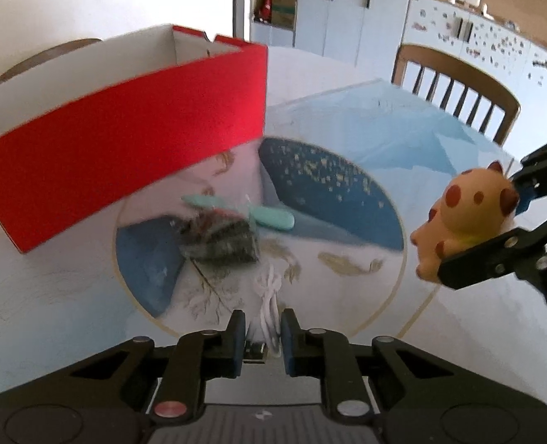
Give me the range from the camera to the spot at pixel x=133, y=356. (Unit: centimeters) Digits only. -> 7.7
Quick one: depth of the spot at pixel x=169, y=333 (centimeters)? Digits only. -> 18.0
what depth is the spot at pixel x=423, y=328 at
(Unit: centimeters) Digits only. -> 19.2
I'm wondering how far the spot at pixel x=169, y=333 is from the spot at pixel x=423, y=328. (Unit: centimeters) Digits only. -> 17.3
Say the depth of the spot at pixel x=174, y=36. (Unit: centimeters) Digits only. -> 37.9
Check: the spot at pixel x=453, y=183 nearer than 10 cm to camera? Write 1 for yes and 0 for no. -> 0
